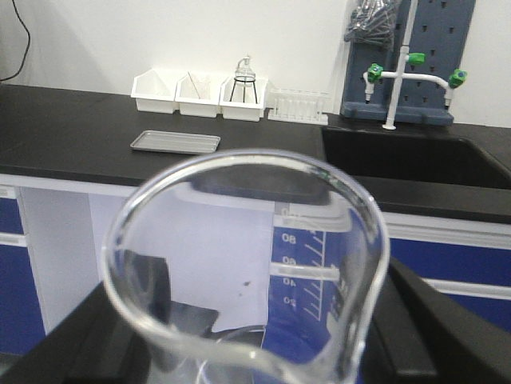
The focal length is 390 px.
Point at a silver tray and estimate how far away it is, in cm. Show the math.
Position in the image: (152, 140)
Edge pixels: (134, 139), (217, 145)
Size in the image = √((217 − 134)² + (145 − 139)²) = 83 px
Real size ≈ 24.2 cm
Distance from the camera = focal length × real size ÷ size in the image = 390 × 24.2 ÷ 83 = 113.7 cm
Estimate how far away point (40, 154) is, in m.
1.039
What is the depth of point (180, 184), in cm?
11.2
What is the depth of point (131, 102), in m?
1.536
